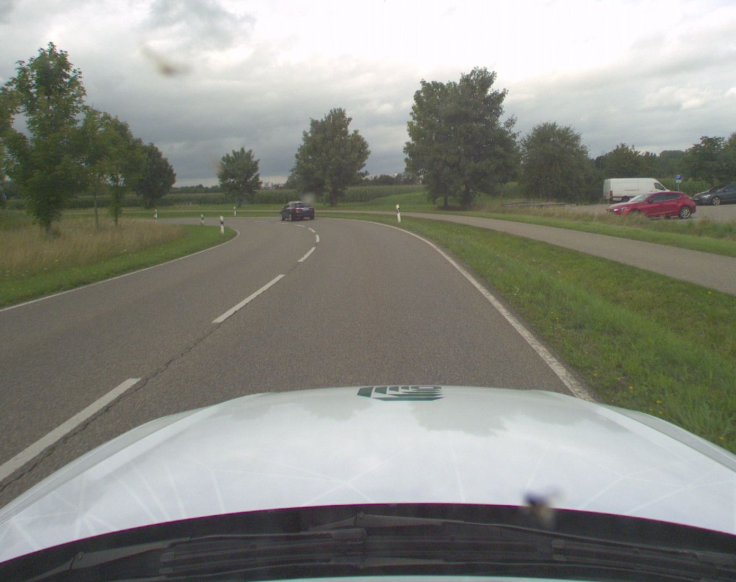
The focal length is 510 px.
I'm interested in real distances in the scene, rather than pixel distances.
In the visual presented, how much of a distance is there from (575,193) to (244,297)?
47.3m

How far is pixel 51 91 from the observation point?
19136 mm

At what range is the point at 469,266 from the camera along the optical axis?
10.5 m

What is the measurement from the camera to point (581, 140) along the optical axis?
1931 inches

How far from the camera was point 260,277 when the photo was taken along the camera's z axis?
10.1m

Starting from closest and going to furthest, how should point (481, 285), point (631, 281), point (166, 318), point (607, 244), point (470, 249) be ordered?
point (166, 318)
point (481, 285)
point (631, 281)
point (470, 249)
point (607, 244)

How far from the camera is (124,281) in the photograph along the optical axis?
1052cm

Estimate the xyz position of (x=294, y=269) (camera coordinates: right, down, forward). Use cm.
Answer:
(-152, -47, 1108)

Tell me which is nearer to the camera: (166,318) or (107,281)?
(166,318)

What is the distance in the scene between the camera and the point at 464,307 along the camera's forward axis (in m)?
6.89

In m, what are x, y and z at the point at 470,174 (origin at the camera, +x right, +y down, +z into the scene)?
(7.70, -8.56, 37.25)

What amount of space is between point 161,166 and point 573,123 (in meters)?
58.8

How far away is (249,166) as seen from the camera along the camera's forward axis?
69976mm

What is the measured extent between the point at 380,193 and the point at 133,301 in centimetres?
6782

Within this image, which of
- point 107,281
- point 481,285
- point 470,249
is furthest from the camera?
point 470,249

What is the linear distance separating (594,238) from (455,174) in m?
22.0

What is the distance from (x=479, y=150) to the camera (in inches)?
1524

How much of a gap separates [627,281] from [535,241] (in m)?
6.67

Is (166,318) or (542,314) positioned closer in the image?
(542,314)

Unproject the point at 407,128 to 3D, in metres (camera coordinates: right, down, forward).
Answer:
(3.50, -14.01, 43.22)

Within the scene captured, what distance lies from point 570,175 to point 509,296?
45644mm

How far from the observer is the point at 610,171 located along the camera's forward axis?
5598 cm

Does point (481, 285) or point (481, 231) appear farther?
point (481, 231)
